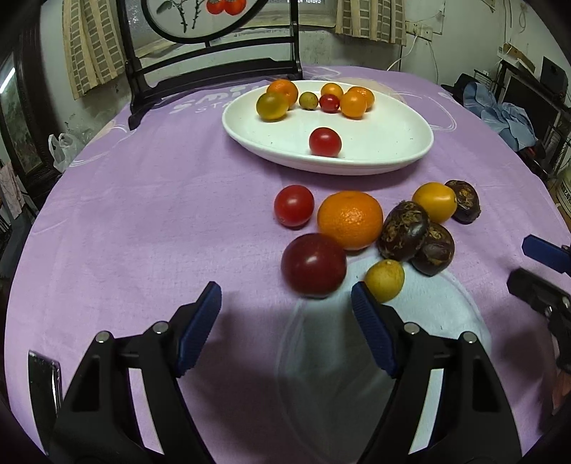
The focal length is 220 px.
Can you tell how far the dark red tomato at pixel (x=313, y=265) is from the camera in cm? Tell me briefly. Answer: About 11.2 cm from the camera.
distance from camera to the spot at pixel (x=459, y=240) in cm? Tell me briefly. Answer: Somewhere near 14.9 cm.
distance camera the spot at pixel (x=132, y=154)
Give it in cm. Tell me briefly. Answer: 24.5 cm.
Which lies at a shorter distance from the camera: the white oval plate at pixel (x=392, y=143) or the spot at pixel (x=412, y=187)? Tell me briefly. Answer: The spot at pixel (x=412, y=187) sits closer.
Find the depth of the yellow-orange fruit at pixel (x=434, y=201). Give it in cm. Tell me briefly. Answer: 13.9 cm.
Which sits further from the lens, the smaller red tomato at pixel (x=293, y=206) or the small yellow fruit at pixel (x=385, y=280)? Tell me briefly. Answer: The smaller red tomato is deeper.
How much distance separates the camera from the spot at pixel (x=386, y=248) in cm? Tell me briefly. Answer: Close to 13.2 cm.
